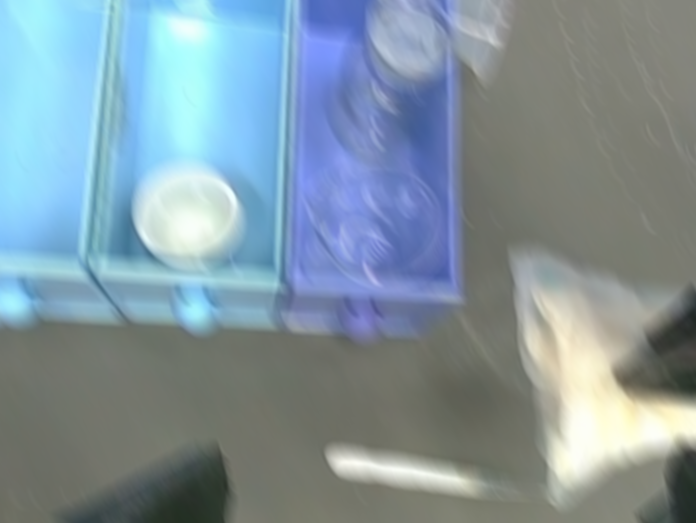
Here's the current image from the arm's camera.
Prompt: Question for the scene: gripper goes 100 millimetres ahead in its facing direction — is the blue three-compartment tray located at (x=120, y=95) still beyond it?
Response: Yes.

